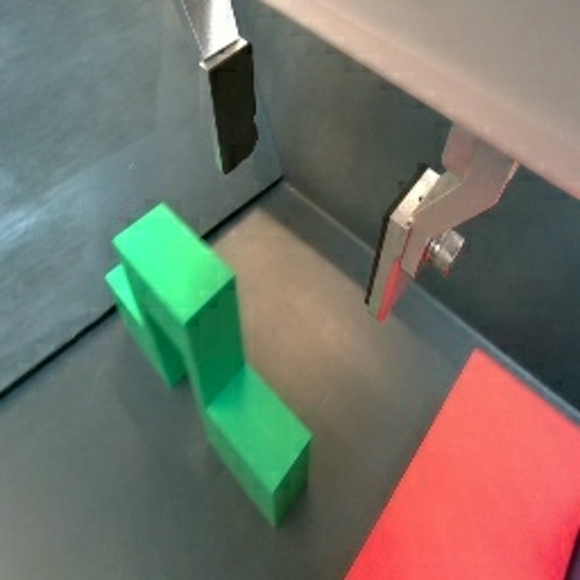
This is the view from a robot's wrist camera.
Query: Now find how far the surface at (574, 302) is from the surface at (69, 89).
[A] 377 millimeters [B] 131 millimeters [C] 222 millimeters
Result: [A]
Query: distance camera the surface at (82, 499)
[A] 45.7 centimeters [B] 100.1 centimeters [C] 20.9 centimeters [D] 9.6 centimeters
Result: [C]
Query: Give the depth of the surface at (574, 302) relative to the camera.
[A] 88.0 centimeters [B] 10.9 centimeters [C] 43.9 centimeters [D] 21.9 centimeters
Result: [D]
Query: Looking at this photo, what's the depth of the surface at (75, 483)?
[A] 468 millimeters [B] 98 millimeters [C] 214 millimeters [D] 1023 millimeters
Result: [C]
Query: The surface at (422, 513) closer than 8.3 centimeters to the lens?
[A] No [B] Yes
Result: [A]
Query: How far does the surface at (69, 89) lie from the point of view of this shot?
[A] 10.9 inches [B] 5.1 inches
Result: [A]
